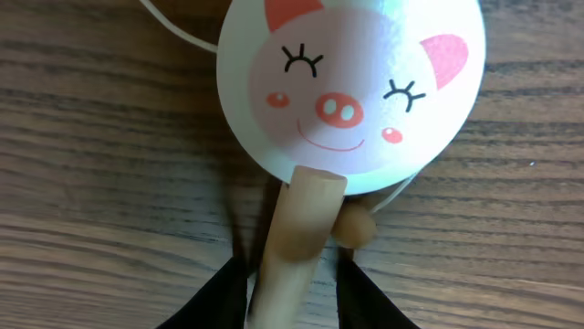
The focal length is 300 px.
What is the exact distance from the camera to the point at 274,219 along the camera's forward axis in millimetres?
84

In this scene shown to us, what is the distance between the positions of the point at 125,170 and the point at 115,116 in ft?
0.052

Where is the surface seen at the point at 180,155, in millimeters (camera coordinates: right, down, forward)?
(-30, -3, 79)

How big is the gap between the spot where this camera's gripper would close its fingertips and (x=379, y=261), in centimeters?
2.9

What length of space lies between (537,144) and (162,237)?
0.108 metres

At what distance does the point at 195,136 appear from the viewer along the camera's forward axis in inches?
2.98

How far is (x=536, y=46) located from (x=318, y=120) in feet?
0.161

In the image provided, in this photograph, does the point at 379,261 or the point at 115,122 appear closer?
the point at 115,122

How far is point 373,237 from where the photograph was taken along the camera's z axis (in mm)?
85

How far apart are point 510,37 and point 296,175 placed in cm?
5.5

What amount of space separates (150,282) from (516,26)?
0.419ft

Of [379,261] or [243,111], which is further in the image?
[379,261]

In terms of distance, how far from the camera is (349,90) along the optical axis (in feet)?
0.201

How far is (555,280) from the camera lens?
0.097 m

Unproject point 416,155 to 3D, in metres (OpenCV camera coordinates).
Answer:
(0.028, -0.002, 0.068)

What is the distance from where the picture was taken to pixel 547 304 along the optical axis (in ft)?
0.338

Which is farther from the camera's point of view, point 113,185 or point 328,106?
point 113,185

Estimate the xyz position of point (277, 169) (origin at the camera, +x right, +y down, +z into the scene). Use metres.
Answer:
(-0.004, 0.001, 0.074)

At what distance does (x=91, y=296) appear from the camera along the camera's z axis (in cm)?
10.9

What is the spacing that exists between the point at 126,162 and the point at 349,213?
62 millimetres

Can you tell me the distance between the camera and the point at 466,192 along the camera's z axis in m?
0.082

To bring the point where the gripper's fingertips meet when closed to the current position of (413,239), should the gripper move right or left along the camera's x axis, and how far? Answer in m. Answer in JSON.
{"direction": "right", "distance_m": 0.038}

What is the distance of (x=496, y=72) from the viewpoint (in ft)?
0.216

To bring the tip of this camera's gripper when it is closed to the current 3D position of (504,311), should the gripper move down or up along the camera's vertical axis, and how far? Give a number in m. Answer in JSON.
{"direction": "down", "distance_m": 0.019}

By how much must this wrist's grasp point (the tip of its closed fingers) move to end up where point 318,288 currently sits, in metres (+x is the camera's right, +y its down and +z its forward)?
(0.010, 0.009, 0.008)
